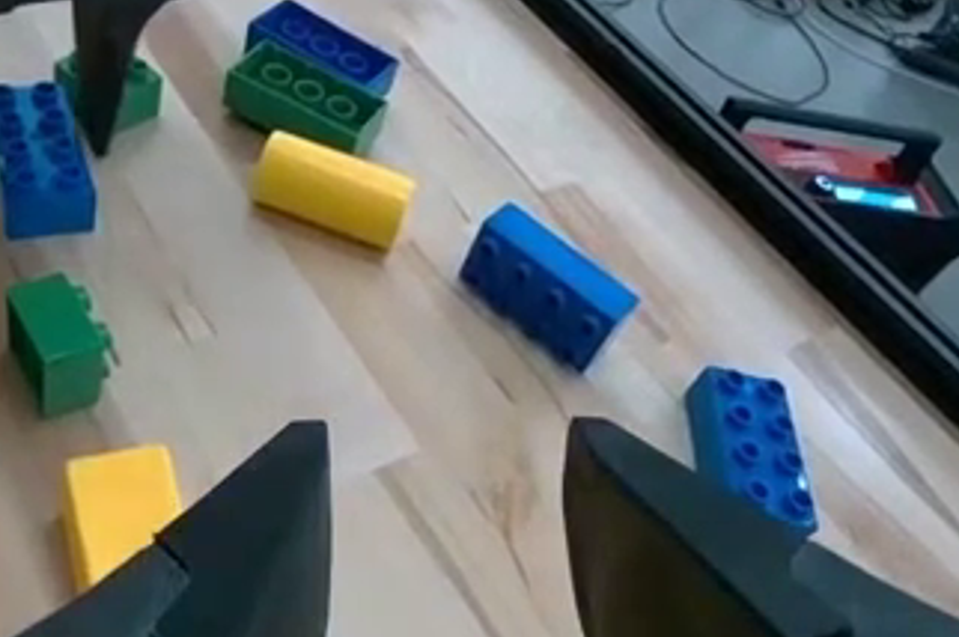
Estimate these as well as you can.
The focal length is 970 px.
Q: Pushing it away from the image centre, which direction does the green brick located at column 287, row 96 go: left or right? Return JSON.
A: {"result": "left"}
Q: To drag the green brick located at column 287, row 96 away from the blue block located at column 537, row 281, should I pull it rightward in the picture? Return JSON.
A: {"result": "no"}
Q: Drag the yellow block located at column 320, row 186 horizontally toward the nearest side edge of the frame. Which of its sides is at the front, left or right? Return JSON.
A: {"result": "left"}
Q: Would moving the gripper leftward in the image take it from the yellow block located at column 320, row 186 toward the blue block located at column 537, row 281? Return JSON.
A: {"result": "no"}
